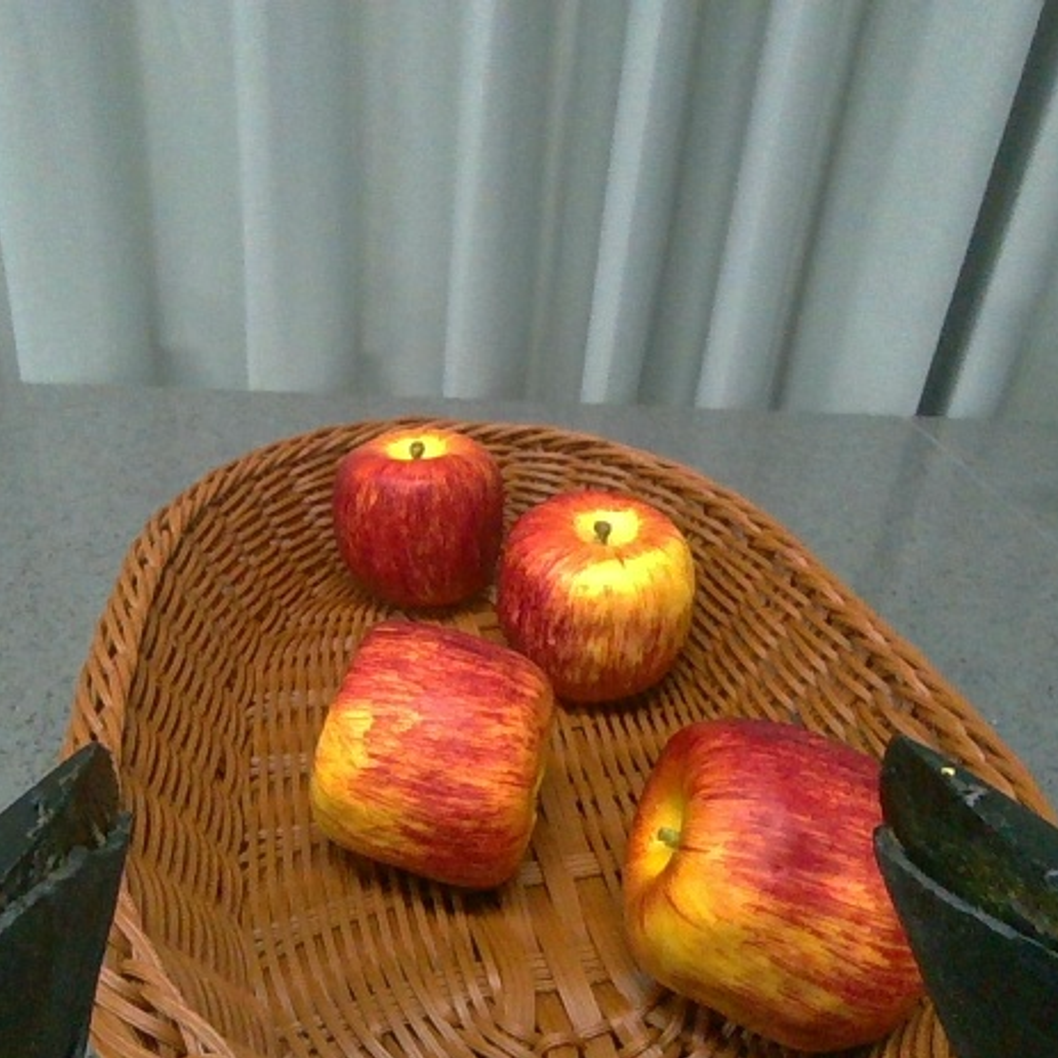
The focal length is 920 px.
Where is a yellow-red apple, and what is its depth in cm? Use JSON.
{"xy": [595, 576], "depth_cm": 29.9}
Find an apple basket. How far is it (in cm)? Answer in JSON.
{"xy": [275, 960], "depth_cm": 23.7}
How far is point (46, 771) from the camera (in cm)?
31.5
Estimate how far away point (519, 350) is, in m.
0.660
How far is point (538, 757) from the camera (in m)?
0.236
